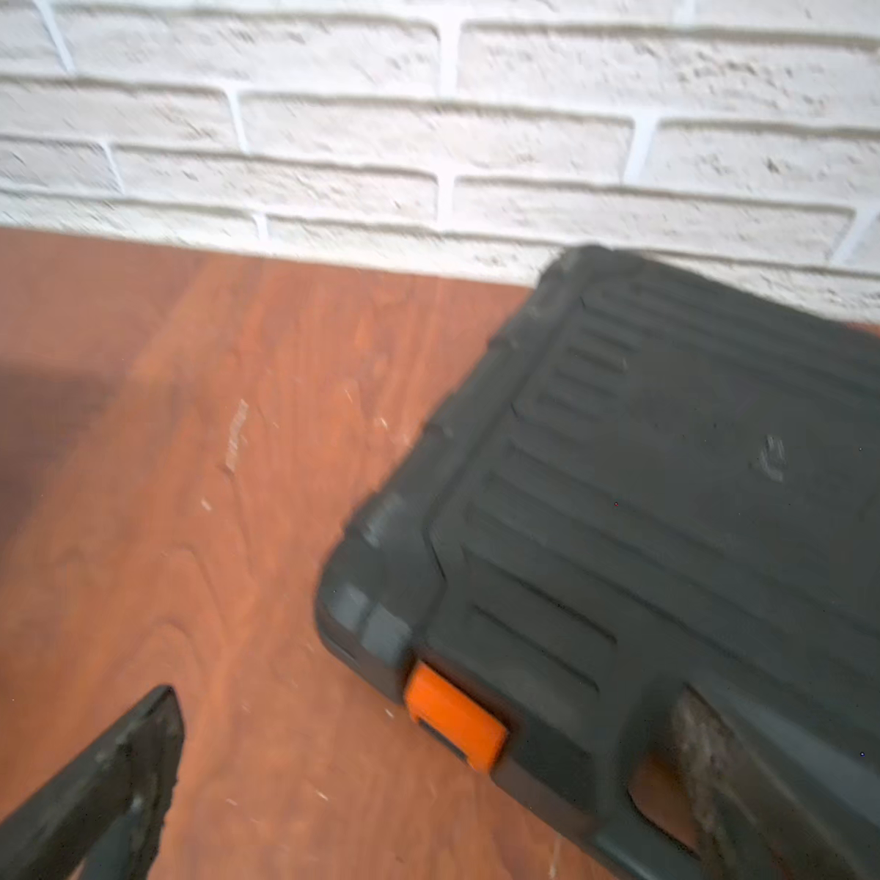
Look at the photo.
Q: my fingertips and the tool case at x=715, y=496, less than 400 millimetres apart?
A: yes
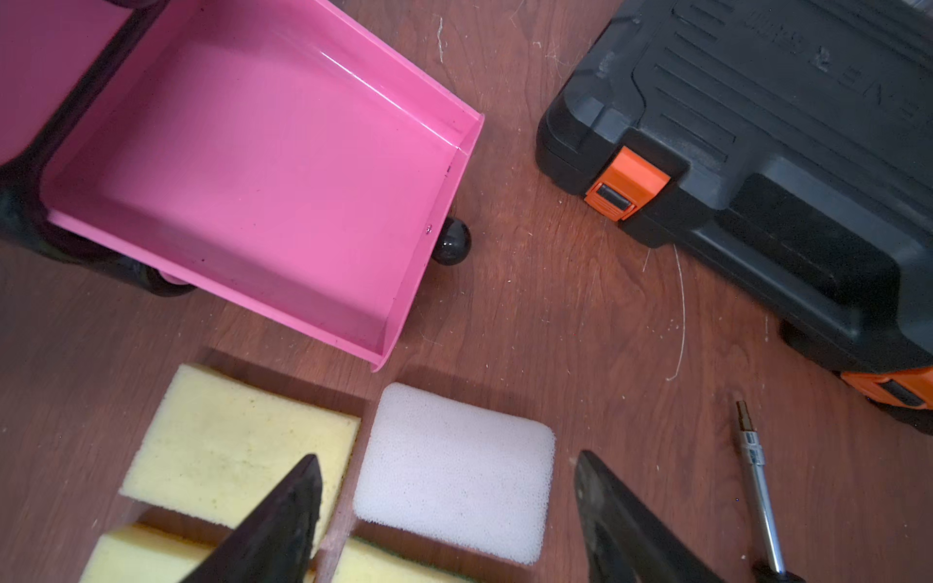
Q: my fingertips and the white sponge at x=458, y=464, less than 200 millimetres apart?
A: yes
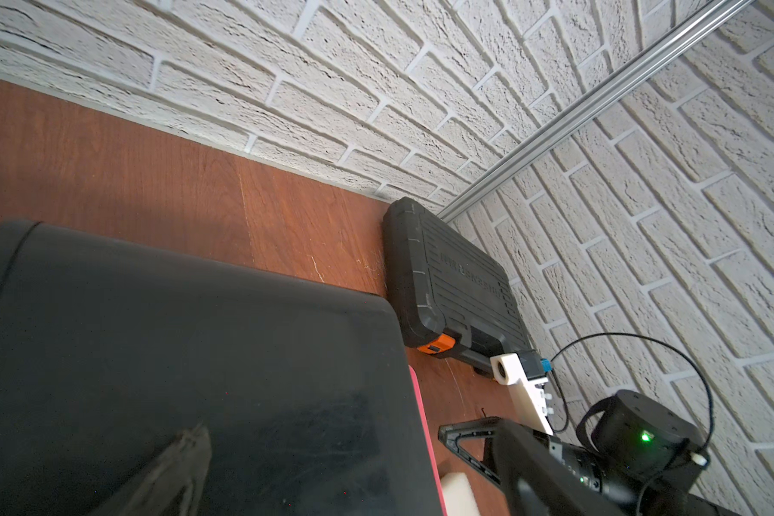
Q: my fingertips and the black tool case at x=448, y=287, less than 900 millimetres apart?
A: yes
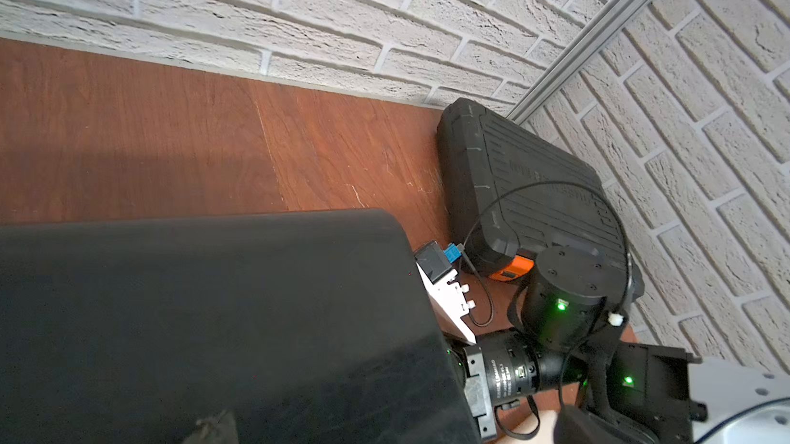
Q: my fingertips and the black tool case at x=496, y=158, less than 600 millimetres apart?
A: yes
